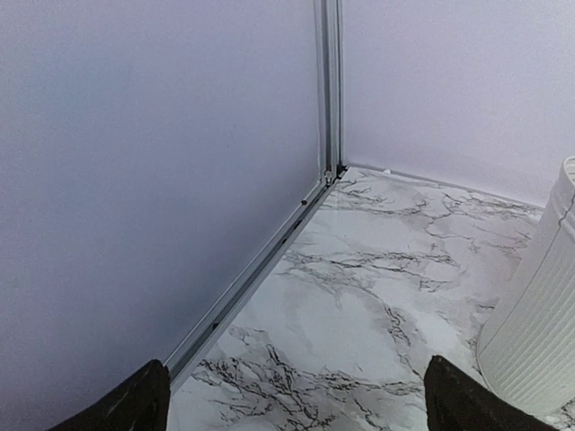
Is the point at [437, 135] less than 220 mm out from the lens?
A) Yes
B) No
B) No
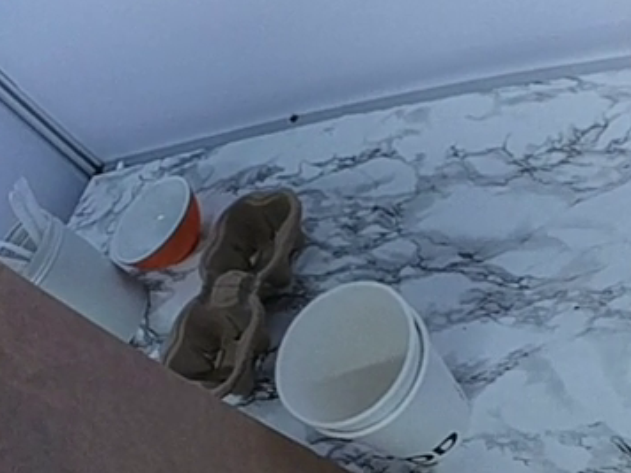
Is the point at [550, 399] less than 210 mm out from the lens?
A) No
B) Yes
A) No
